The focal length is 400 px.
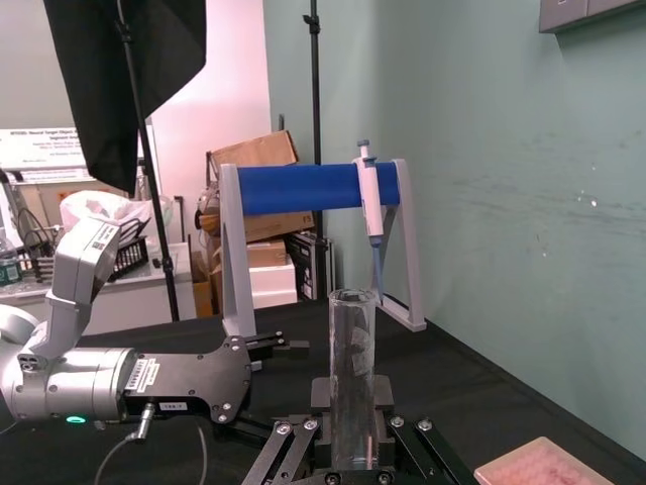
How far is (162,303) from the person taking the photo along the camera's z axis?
1184 millimetres

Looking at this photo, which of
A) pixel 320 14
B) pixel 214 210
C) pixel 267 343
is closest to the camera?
pixel 267 343

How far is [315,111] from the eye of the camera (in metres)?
1.087

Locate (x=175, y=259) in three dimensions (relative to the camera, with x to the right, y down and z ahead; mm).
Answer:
(-517, 35, 1351)

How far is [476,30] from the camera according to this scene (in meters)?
0.876

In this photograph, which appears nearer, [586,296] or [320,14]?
[586,296]

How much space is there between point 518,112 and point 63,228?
1527 mm

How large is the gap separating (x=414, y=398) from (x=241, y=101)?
8.162 ft

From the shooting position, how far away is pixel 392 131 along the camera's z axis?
1254 millimetres

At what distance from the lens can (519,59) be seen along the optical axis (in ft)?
2.567

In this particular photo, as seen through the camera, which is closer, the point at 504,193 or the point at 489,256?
the point at 504,193

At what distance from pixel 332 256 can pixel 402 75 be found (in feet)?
2.896

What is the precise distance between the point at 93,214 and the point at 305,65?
1.222 metres

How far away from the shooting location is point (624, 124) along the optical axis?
0.620 meters

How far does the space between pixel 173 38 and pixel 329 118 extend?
745 millimetres

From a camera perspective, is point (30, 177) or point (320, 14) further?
point (30, 177)

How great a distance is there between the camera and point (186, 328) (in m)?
0.683

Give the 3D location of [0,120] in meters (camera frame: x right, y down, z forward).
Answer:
(-1.880, -0.738, 2.271)

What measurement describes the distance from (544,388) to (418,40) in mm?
918

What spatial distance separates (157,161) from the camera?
8.210 ft

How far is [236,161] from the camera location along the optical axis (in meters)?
1.773

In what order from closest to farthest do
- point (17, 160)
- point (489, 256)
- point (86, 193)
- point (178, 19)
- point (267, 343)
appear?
point (267, 343) → point (489, 256) → point (178, 19) → point (86, 193) → point (17, 160)

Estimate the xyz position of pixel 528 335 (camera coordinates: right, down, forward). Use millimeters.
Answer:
(436, 188, 854)
